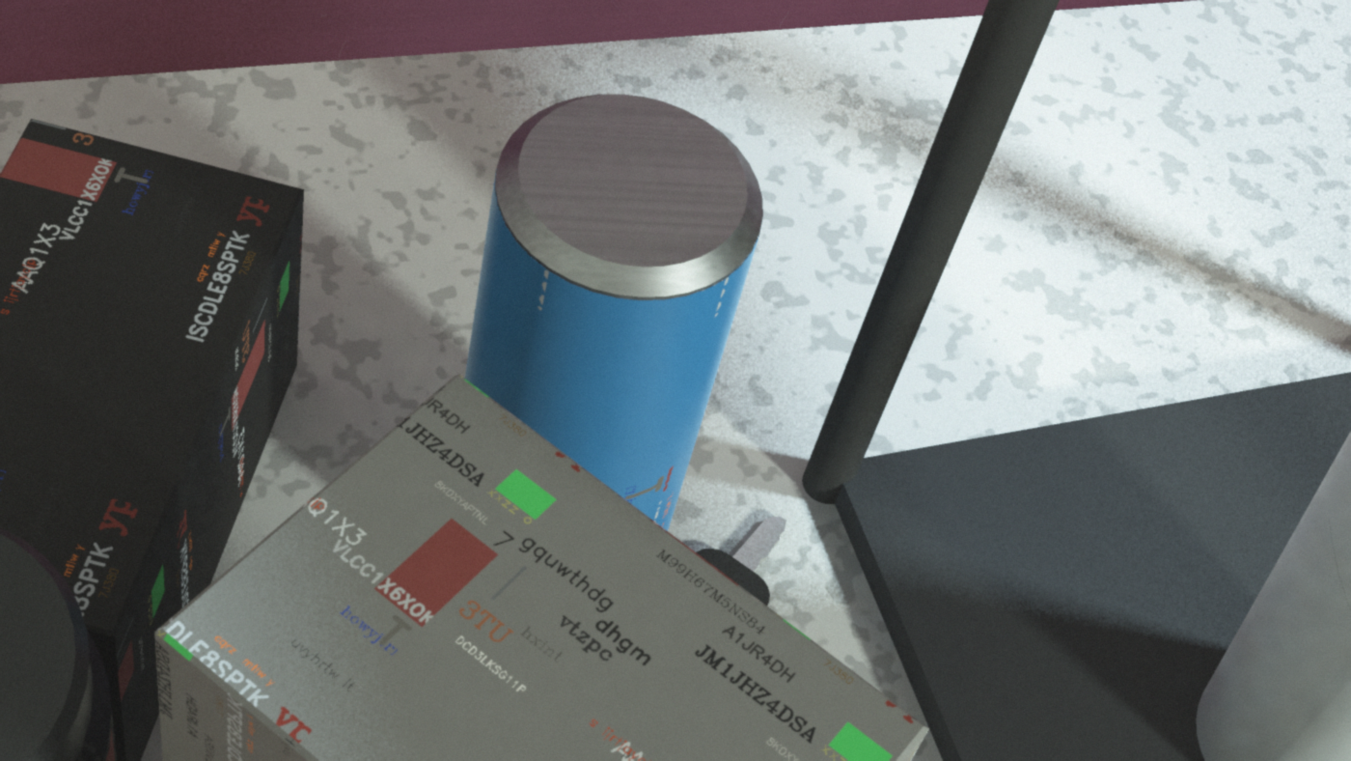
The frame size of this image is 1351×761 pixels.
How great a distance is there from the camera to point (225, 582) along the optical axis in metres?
0.29

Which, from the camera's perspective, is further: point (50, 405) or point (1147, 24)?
point (1147, 24)

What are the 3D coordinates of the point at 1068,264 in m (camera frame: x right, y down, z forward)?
(0.113, -0.034, 0.588)

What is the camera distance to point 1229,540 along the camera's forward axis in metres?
0.53

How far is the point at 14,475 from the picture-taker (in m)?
0.41

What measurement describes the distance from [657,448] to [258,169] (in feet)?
0.60

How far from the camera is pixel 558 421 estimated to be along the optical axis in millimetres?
416

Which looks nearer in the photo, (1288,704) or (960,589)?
(1288,704)

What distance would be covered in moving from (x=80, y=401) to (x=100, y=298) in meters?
0.03

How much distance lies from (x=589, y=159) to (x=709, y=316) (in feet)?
0.13

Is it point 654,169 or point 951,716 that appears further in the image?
point 951,716

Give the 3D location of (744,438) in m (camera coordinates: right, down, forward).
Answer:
(0.018, 0.015, 0.530)

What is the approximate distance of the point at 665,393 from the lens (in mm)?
412

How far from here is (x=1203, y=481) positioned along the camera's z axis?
53.6cm

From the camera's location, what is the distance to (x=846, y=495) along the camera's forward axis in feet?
1.69

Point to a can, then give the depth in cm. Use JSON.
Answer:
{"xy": [614, 284], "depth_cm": 38.2}

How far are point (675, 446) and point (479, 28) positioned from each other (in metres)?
0.34

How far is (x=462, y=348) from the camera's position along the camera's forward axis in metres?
0.53
